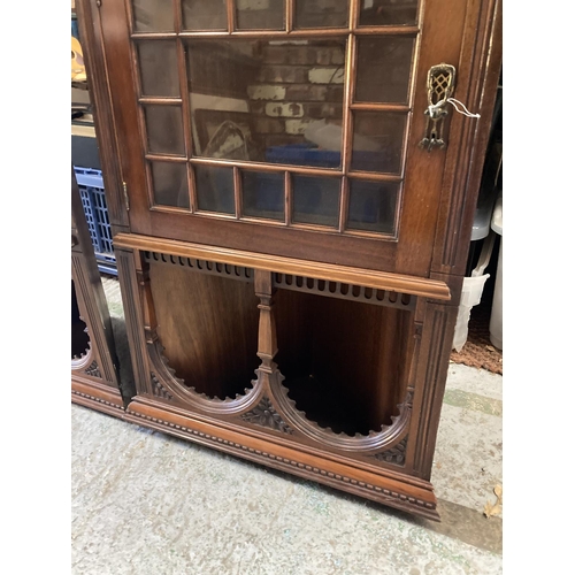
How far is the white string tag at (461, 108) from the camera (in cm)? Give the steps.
Endpoints: (447, 98), (477, 119)
Real size ≈ 5.9 cm
Size in the image = √((477 - 447)² + (119 - 98)²) = 37 px
Focal length ≈ 440 px
Depth = focal length · real size / size in the image = 440 · 5.9 / 37 = 70.2 cm
